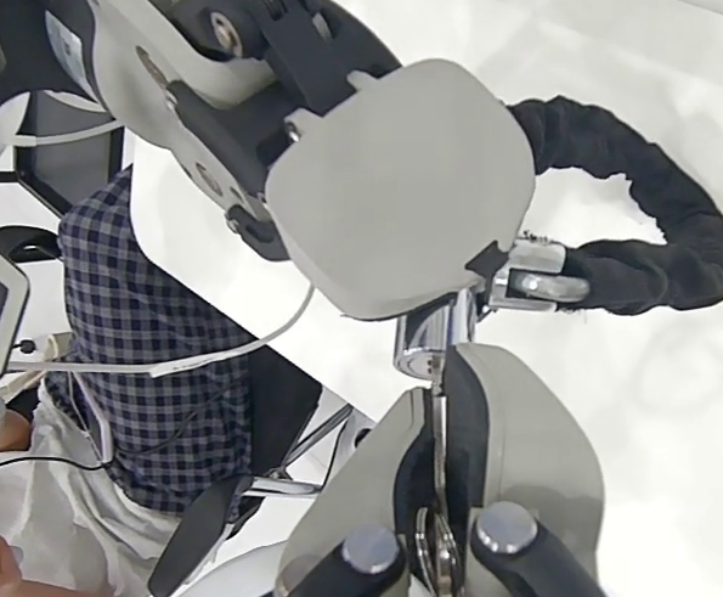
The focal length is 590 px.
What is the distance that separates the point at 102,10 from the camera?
0.514ft

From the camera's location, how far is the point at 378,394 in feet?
1.717

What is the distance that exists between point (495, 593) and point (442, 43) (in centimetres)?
42.6

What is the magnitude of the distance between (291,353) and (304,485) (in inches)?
19.27

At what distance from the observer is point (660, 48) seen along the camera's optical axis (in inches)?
13.37

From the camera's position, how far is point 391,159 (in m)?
0.125

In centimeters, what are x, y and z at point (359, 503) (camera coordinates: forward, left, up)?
(9.4, 0.1, -3.4)

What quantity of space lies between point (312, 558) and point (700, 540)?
38.4 cm

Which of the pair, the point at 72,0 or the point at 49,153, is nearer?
the point at 72,0

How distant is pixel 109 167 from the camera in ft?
3.552

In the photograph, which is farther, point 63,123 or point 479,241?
point 63,123

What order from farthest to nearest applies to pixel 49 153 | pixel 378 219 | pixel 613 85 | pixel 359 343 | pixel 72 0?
pixel 49 153 → pixel 359 343 → pixel 613 85 → pixel 72 0 → pixel 378 219

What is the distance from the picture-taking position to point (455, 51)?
428 millimetres

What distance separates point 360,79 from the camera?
0.136 metres

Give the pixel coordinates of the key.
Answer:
(438, 548)

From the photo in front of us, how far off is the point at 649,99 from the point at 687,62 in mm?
28

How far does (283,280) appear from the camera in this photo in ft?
1.890

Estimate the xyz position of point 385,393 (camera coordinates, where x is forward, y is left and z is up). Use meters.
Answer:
(0.517, -0.019, -0.083)
